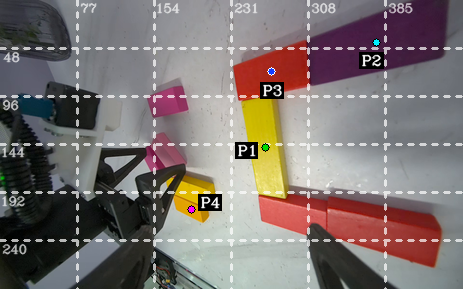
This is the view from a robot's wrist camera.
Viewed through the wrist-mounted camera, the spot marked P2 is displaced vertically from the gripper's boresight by 3.7 inches up.
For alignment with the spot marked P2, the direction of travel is right.
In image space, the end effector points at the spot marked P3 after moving up.
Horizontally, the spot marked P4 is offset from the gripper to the left.
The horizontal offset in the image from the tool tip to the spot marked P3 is 1.3 inches to the right.
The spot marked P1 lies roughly 3.0 inches from the fingertips.
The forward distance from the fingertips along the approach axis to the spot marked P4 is 4.5 inches.
